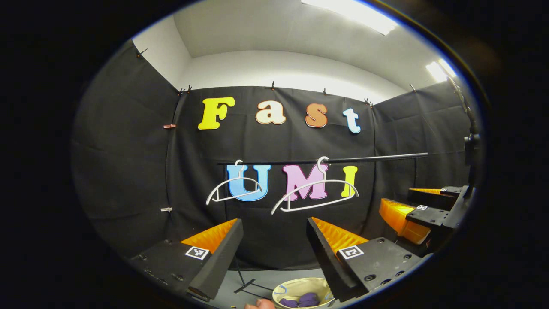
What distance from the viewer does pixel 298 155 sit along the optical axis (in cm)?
99.6

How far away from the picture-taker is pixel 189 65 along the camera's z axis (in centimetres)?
134.0

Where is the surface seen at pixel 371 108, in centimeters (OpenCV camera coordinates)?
(103.8, -56.5, 110.1)

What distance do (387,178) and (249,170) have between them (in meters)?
1.21

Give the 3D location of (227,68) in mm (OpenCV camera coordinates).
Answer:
(-621, -1330, 1410)

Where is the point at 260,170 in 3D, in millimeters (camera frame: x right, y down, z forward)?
(-89, 117, 973)

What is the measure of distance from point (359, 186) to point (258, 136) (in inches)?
38.12

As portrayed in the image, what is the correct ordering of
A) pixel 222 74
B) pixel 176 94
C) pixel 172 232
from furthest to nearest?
pixel 222 74 > pixel 176 94 > pixel 172 232

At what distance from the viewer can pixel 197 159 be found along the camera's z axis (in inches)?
36.48

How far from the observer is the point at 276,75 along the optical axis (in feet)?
4.79

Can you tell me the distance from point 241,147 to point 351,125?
0.94 metres

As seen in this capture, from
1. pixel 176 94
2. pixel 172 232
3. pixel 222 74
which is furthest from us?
pixel 222 74

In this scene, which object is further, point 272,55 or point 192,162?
point 272,55

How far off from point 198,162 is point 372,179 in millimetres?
1506

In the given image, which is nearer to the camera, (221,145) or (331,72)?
(221,145)

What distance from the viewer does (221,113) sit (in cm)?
98.0

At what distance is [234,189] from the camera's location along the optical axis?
3.068 feet

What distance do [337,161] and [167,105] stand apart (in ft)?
4.12

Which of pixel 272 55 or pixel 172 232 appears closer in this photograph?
pixel 172 232

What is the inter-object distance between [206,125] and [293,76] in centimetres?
128.5

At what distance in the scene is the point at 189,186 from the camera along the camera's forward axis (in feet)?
2.95

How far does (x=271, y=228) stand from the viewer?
91.6 cm

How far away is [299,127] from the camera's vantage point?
1.02 metres
